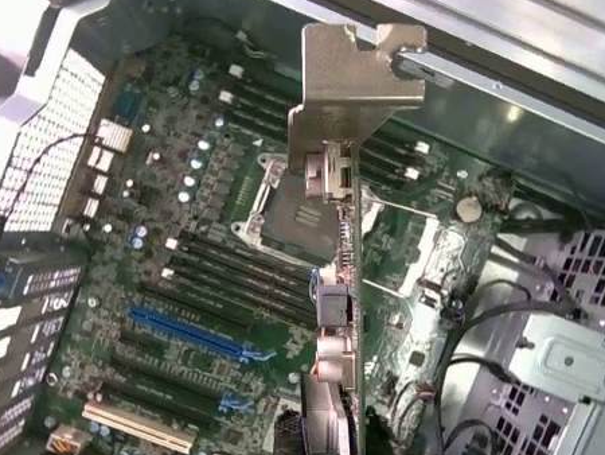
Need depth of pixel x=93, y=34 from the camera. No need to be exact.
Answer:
From the lens, pixel x=93, y=34 is about 31 centimetres away.
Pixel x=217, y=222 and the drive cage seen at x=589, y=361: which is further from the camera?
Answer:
Of pixel x=217, y=222 and the drive cage seen at x=589, y=361, the one with the larger depth is pixel x=217, y=222.
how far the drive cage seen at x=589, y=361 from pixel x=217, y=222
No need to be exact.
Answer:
A straight line from the drive cage seen at x=589, y=361 to pixel x=217, y=222 would be 28 centimetres long.
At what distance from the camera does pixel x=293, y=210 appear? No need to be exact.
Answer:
In this image, the depth of pixel x=293, y=210 is roughly 41 centimetres.
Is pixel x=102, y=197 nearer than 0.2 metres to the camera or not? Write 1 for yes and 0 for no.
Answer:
0
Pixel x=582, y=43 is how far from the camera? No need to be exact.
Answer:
Seen from the camera, pixel x=582, y=43 lies at a depth of 44 centimetres.
